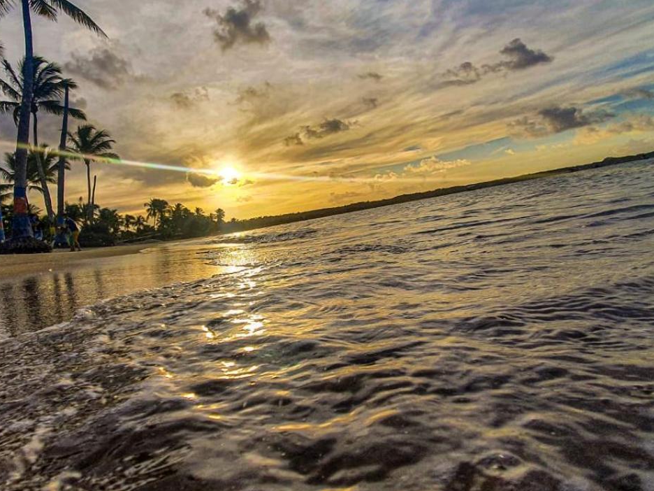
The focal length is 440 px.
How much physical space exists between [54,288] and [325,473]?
571 cm

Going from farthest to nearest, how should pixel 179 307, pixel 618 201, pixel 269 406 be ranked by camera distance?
pixel 618 201 → pixel 179 307 → pixel 269 406

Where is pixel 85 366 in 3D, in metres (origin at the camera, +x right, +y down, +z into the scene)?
(-1.27, 0.64, 2.10)

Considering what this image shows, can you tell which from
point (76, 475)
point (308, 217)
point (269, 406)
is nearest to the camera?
point (76, 475)

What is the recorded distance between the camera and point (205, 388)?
1.77m

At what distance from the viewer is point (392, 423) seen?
1.40m

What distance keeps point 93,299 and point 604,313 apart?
4.34 m

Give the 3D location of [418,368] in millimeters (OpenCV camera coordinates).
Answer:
(356, 509, 1853)

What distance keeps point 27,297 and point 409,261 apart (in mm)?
4471

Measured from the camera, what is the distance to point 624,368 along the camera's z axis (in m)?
1.79

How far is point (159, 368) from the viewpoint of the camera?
2038 millimetres

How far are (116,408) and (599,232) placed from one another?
5.63m

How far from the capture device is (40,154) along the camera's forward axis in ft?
104

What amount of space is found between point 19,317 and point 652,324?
4323 mm

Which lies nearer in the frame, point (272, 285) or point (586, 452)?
point (586, 452)

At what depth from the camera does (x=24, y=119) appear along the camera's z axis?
18.6m

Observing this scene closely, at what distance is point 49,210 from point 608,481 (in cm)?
3765

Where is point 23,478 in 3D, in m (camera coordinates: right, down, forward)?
(-0.88, 0.68, 1.12)

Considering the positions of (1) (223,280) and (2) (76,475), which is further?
(1) (223,280)

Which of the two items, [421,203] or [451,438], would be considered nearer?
[451,438]

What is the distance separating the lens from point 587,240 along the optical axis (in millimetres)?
5146

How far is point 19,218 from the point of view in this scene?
61.1ft

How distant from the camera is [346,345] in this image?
7.37ft
